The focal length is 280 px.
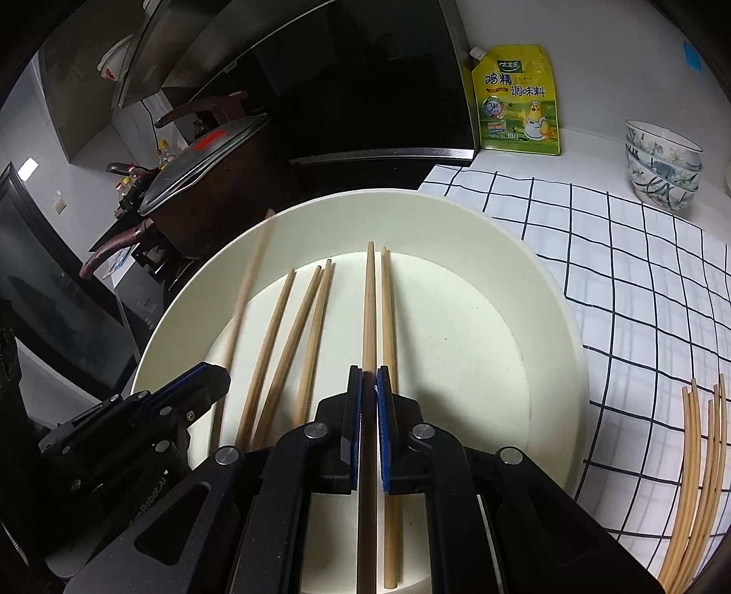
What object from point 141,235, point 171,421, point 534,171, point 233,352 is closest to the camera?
point 171,421

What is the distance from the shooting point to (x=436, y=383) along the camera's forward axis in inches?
6.17

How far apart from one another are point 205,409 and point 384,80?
1.447ft

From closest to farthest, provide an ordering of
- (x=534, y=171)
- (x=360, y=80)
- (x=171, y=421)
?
1. (x=171, y=421)
2. (x=534, y=171)
3. (x=360, y=80)

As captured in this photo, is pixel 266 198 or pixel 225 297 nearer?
pixel 225 297

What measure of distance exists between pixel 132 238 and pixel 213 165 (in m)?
0.179

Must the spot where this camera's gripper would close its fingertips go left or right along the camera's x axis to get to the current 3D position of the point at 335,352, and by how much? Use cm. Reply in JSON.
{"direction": "left", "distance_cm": 2.3}

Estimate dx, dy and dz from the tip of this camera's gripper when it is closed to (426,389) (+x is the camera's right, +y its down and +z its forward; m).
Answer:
(0.033, 0.008, 0.027)

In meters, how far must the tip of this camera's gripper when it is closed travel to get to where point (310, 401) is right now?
0.063

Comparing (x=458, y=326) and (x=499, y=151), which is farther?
(x=499, y=151)

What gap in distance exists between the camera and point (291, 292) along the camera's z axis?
9.40 inches

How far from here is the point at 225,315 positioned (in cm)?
24.2

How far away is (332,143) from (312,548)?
1.871 feet

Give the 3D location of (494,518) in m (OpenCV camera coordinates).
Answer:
(0.033, 0.054, 0.052)

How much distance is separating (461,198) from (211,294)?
27.1 cm

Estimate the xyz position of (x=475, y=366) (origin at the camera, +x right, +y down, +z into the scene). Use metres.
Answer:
(0.064, 0.032, 0.154)

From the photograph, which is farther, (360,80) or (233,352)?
(360,80)

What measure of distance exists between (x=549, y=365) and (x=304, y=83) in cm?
52.8

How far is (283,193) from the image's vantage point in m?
0.283

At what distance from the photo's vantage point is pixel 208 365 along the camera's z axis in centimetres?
13.6

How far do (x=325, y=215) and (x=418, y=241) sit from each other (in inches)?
3.08

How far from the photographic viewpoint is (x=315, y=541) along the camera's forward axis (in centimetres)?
11.8

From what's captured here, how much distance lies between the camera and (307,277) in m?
0.243

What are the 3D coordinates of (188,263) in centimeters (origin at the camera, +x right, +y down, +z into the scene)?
(-21.6, -5.8, 28.7)

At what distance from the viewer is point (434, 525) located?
0.046 m

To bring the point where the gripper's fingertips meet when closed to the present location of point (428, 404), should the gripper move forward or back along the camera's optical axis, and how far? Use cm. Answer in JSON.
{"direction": "forward", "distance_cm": 2.2}

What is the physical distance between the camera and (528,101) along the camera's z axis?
0.856 ft
